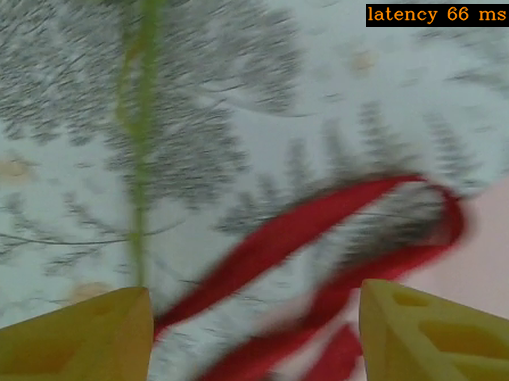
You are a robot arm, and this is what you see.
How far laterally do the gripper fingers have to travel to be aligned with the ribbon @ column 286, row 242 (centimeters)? 1.7 cm right
